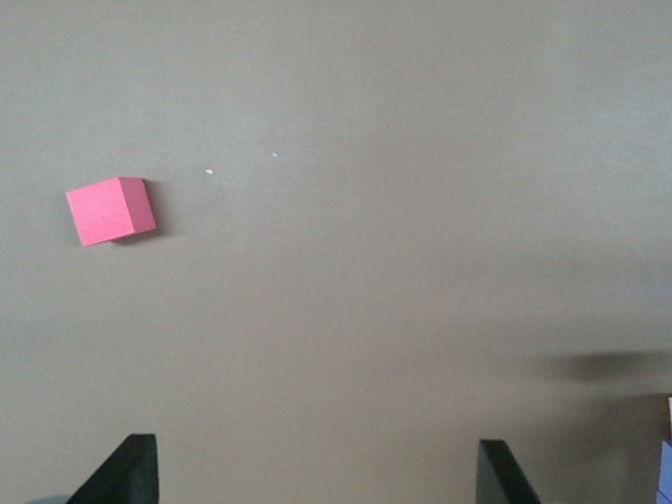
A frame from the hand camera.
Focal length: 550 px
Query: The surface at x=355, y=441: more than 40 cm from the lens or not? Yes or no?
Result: yes
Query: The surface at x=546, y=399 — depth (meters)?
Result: 0.620 m
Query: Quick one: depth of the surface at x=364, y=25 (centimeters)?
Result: 59.2 cm
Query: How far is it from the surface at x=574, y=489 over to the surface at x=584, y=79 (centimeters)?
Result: 47.1 cm
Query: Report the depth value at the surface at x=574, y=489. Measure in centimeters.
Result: 62.8 cm
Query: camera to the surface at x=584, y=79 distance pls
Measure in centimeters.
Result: 58.1 cm
